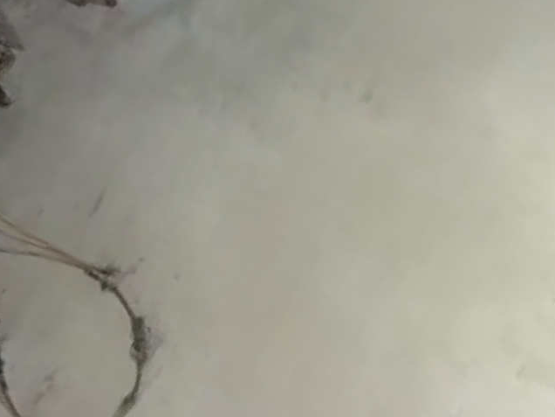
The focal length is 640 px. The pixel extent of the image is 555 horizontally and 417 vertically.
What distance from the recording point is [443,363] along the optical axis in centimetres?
166.9

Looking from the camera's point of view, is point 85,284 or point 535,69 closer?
point 85,284

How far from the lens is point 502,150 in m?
2.013

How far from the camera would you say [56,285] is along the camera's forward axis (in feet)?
5.957

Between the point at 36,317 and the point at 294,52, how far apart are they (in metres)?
1.306

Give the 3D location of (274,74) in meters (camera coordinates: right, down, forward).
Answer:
(-0.017, -0.495, 2.387)

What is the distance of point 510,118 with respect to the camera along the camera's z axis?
2063 millimetres

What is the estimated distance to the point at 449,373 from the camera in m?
1.652

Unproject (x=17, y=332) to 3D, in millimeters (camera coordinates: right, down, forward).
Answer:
(-717, 339, 1733)

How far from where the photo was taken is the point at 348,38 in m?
2.048

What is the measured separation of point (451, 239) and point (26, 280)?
1.236 metres

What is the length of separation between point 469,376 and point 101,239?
3.582 ft

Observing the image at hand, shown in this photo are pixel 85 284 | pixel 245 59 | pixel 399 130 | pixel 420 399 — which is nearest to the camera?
pixel 420 399

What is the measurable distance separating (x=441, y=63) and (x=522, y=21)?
0.289 metres

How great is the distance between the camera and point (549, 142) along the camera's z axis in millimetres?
2025

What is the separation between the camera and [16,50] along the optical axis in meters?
2.288

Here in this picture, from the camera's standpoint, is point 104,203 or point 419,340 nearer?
point 419,340

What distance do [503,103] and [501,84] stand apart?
0.064 metres

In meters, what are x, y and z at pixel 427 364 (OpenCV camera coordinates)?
(0.380, 0.399, 1.678)

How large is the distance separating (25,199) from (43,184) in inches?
3.86

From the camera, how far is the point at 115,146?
2.094 metres

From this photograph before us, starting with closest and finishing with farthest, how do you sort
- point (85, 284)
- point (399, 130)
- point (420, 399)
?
point (420, 399), point (85, 284), point (399, 130)

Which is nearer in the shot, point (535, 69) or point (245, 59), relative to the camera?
point (535, 69)
